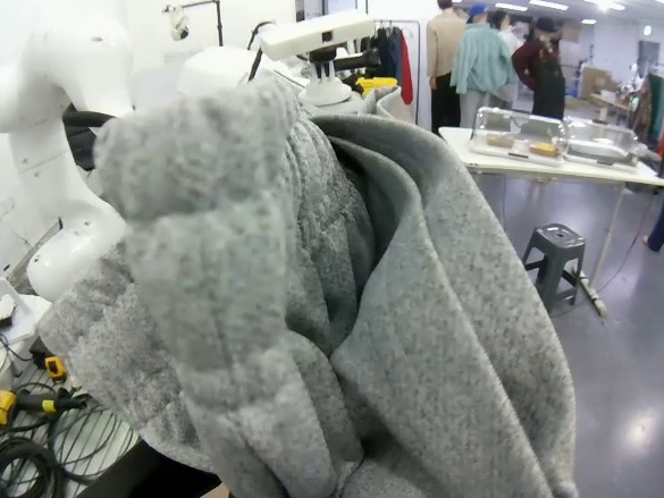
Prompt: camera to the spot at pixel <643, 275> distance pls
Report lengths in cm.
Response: Approximately 229.9 cm

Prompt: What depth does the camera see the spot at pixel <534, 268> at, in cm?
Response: Approximately 225.6 cm

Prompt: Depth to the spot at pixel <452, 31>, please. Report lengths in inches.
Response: Approximately 135.0 in

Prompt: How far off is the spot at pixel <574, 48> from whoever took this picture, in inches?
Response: Approximately 174.9 in

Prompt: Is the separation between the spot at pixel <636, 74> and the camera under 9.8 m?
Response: Yes

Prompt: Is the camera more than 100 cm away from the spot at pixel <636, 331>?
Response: Yes

